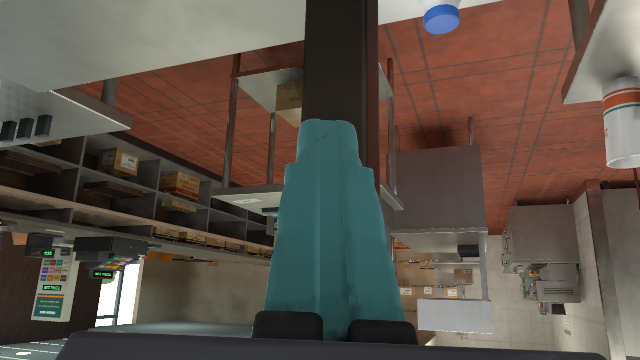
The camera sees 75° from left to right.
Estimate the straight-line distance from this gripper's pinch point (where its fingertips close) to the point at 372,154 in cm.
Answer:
4.3

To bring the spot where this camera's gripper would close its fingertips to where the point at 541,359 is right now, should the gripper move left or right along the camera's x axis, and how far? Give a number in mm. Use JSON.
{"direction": "right", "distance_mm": 30}

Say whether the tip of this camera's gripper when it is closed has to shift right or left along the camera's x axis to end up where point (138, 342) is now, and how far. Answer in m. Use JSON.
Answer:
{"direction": "left", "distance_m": 0.029}

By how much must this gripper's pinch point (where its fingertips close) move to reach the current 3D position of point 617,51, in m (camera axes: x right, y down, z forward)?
(0.536, -0.216, 0.586)

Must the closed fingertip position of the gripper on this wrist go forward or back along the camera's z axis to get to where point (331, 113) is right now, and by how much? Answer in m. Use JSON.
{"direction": "forward", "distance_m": 0.037}

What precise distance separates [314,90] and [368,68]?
0.029 meters

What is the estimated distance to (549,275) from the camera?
5.507 m

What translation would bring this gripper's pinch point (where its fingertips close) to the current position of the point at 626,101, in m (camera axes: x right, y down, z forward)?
(0.603, -0.139, 0.655)

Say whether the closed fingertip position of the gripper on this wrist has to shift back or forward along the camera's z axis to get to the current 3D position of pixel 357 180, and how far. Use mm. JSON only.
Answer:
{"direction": "back", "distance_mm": 44}

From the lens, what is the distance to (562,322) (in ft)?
22.705

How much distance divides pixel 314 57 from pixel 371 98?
37mm

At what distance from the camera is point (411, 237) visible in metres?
3.339

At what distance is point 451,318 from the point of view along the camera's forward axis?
287.9cm

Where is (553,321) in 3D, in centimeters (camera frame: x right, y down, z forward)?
(438.3, 265.6, 781.0)

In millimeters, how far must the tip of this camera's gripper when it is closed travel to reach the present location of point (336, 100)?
44

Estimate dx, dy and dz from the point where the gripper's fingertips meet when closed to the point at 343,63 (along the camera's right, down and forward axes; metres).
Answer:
(0.009, -0.042, 0.041)

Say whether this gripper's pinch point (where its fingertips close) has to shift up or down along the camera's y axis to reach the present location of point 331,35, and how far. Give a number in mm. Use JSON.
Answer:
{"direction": "up", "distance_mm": 58}

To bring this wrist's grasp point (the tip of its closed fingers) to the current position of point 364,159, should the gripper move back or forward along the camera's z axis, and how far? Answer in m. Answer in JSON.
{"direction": "forward", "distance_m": 0.025}

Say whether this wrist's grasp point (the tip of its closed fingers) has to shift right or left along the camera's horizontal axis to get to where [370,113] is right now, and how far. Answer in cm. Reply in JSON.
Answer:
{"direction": "right", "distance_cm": 2.2}

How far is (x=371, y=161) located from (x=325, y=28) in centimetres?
7.6
